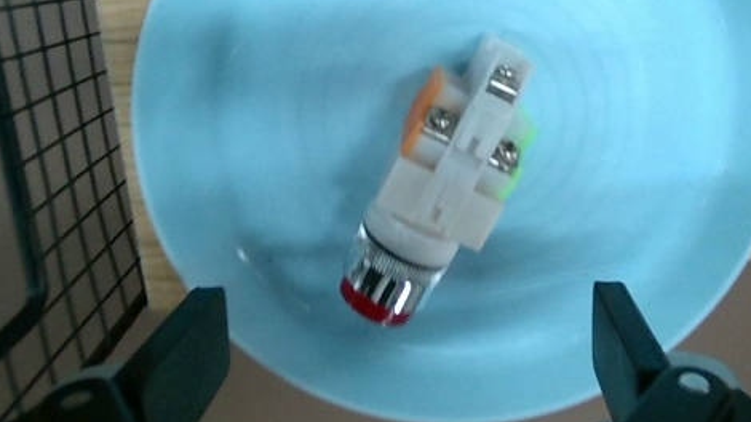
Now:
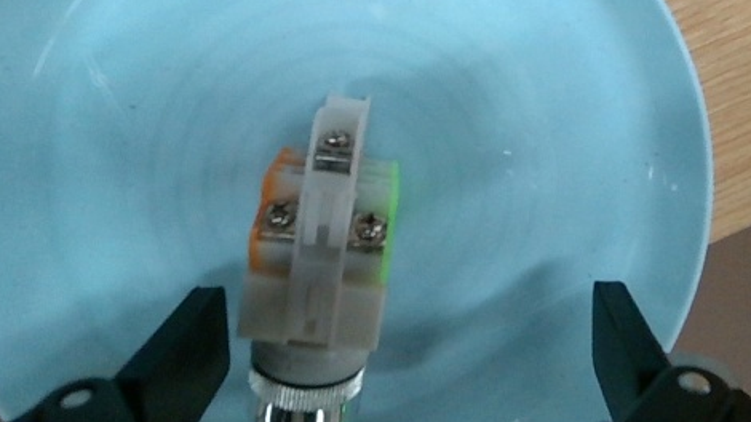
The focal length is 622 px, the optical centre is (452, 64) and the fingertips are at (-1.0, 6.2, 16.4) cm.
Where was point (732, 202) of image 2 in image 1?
out of view
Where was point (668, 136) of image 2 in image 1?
[743, 159]
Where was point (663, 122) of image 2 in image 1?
[744, 145]
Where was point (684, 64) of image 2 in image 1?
out of view
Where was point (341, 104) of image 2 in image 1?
[506, 46]
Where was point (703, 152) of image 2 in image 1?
out of view
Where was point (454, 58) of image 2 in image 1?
[591, 37]
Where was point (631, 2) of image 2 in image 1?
out of view
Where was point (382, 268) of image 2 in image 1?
[506, 188]
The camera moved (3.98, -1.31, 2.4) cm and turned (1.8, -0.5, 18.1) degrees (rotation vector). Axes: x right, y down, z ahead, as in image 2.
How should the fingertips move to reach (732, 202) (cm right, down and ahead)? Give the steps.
Same point in image 1: out of view, so can't triangulate
Estimated depth ~ 18.1 cm
Right of the camera = (x - centre x) * depth / focal length = (732 - 452) * 18.1 / 622 = 8.1 cm
Down from the camera = (y - centre y) * depth / focal length = (202 - 64) * 18.1 / 622 = 4.0 cm
Offset = (right, down, depth) - fingertips = (8.1, 4.0, 18.1) - (-1.0, 6.2, 16.4) = (9.1, -2.2, 1.7) cm
Between the fingers? no
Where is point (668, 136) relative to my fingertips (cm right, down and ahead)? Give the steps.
Same point in image 1: (743, 159)
Lens distortion: small
Without the rotation = (743, 159) rotated by (-1.8, 0.5, -18.1) degrees = (769, 82)
Parallax in x = 769 - 668 = 101 px
Pixels from centre = 769 - 452 = 317 px
Depth = (focal length * move right - pixels from centre * move ahead) / parallax = (622 * 3.98 - 317 * 2.4) / 101 = (2475.56 - 760.8) / 101 = 1714.76 / 101 = 17.0 cm
Right of the camera = (x - centre x) * depth / focal length = (668 - 452) * 17.0 / 622 = 5.9 cm
Down from the camera = (y - centre y) * depth / focal length = (136 - 64) * 17.0 / 622 = 2.0 cm
Offset = (right, down, depth) - fingertips = (5.9, 2.0, 17.0) - (-1.0, 6.2, 16.4) = (6.9, -4.2, 0.6) cm
Between the fingers? no
